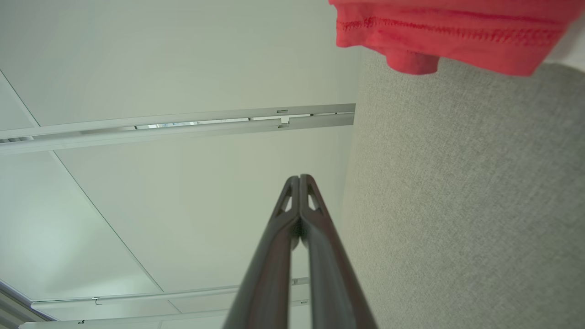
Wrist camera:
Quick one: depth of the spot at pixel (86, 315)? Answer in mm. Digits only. 1365
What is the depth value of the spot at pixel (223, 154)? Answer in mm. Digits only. 779
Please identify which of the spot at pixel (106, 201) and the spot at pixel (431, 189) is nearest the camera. spot at pixel (431, 189)
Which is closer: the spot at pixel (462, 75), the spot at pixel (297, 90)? spot at pixel (462, 75)
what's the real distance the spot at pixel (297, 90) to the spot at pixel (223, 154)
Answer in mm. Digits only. 332
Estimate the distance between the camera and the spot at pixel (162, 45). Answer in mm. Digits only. 578
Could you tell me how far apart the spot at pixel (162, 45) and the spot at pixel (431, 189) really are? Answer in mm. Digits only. 685
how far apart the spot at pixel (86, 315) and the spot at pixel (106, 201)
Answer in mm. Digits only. 1137
